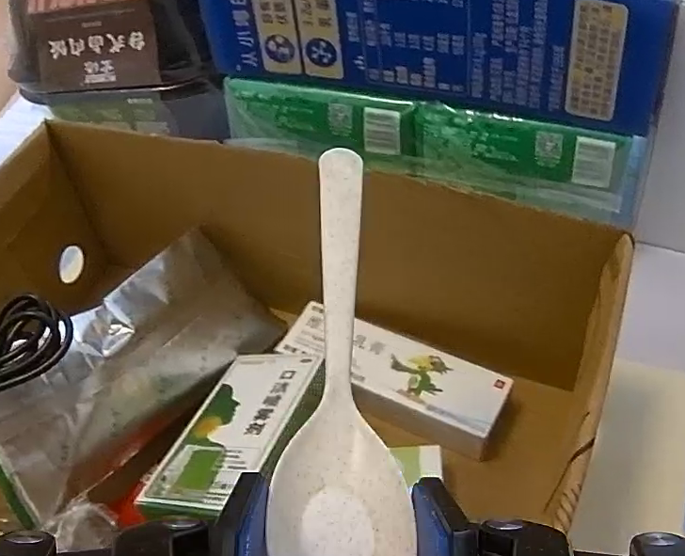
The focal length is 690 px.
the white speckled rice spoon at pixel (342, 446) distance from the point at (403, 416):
21.3 cm.
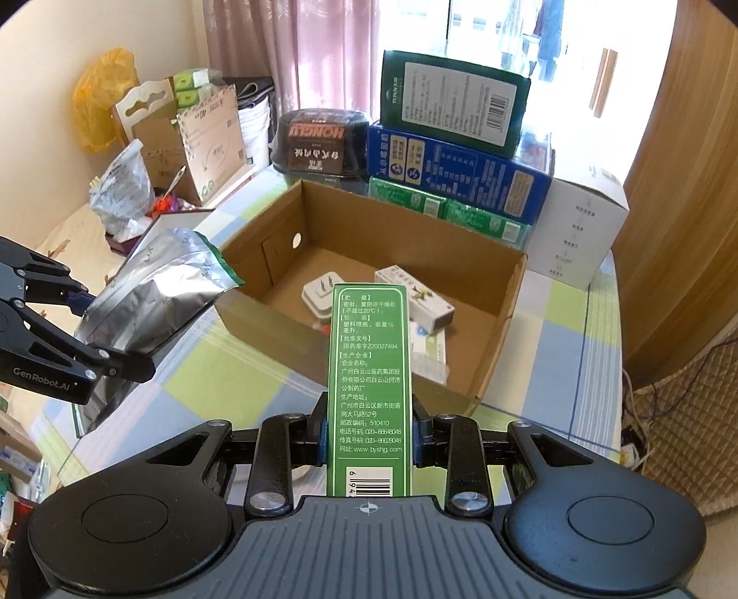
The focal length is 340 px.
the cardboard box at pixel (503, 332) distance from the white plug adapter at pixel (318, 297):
24.4 cm.
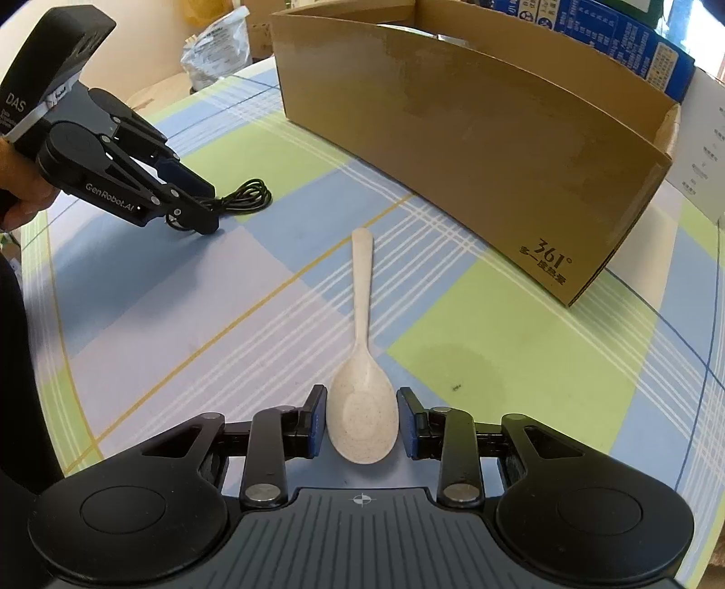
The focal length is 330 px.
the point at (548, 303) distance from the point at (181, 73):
171.1 cm.
